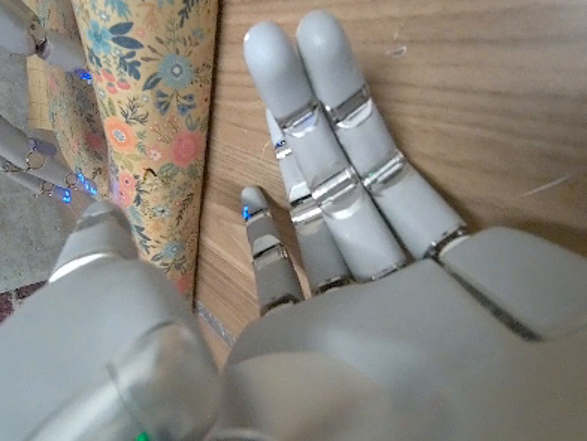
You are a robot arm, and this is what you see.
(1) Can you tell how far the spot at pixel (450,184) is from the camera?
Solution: 4in
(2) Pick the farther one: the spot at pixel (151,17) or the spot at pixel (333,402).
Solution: the spot at pixel (151,17)
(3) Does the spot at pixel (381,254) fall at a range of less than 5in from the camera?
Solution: yes
